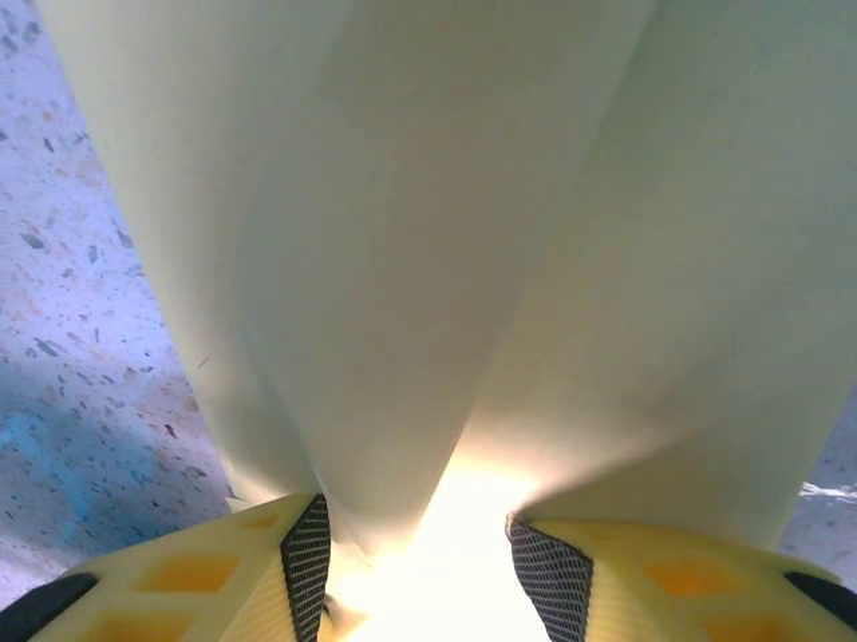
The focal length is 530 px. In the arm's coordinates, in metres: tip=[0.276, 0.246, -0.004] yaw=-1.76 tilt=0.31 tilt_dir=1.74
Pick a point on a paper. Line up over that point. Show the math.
Paper: at (403, 268)
Spot straight below the gripper: (438, 520)
Gap right in the image ≈ -0.003 m
Gap up in the image ≈ 0.049 m
Image right, in the arm's axes = (cos(yaw), sin(yaw)) = (cos(-1.76), sin(-1.76)) = (-0.188, -0.982)
Image up, in the arm's axes = (-sin(yaw), cos(yaw)) = (0.982, -0.188)
Move = gap right × image right + gap up × image up = -0.003 × (-0.188, -0.982) + 0.049 × (0.982, -0.188) = (0.049, -0.006) m
New position = tip + move = (0.276, 0.246) + (0.049, -0.006) = (0.325, 0.240) m
Length of the move = √(0.049² + (-0.006)²) = 0.049 m
Already lined up (within 0.02 m)? 0.049 ≥ 0.02, so no
